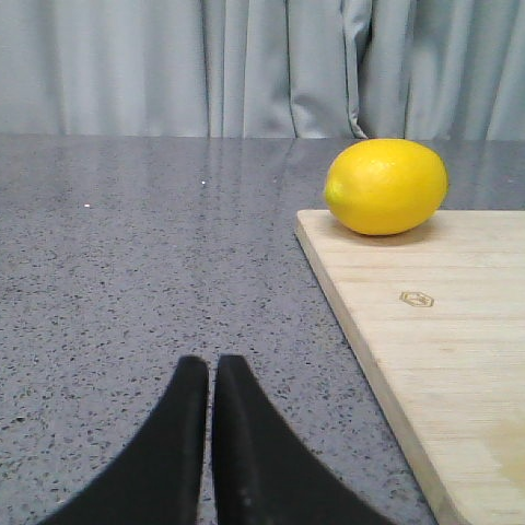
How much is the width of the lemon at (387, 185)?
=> Close to 7.9 cm.
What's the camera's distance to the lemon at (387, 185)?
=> That's 33.5 cm.
